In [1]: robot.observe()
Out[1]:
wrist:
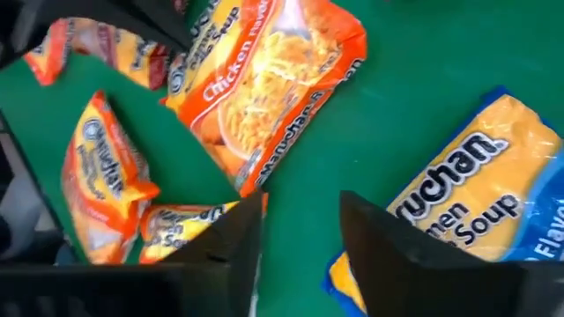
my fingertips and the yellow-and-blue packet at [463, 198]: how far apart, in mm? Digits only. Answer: 75
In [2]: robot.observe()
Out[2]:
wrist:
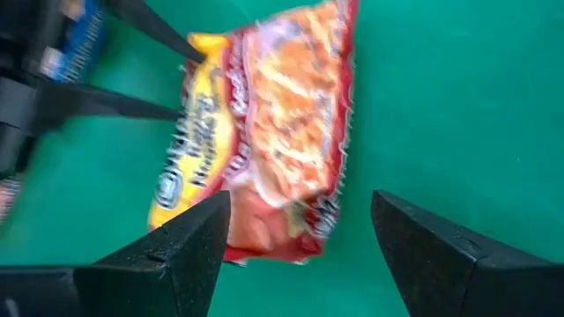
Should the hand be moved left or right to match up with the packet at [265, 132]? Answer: left
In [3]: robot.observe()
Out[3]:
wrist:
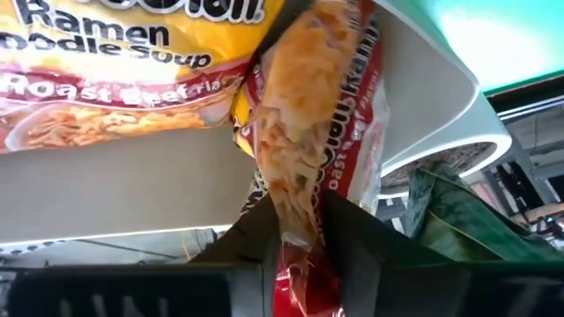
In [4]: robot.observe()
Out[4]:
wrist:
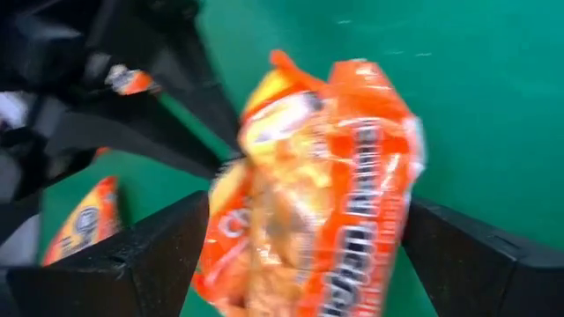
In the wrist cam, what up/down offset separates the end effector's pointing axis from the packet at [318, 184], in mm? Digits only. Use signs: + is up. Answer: 12
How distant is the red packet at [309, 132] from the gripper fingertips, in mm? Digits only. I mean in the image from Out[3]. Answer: 30
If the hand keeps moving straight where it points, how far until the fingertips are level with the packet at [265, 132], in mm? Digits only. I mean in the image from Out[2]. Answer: 36
